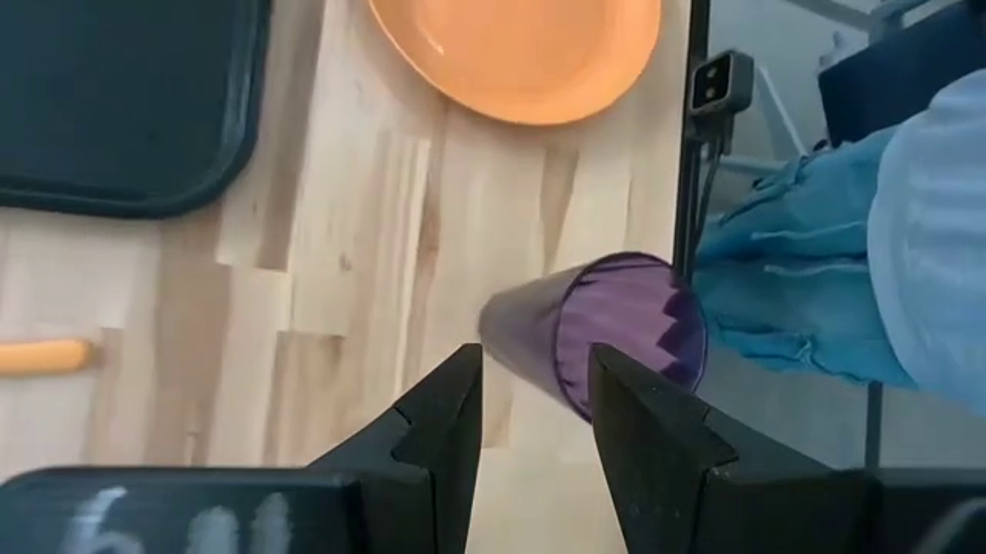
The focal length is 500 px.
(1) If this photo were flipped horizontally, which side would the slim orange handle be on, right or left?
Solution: right
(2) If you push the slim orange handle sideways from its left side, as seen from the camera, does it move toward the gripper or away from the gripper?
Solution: toward the gripper
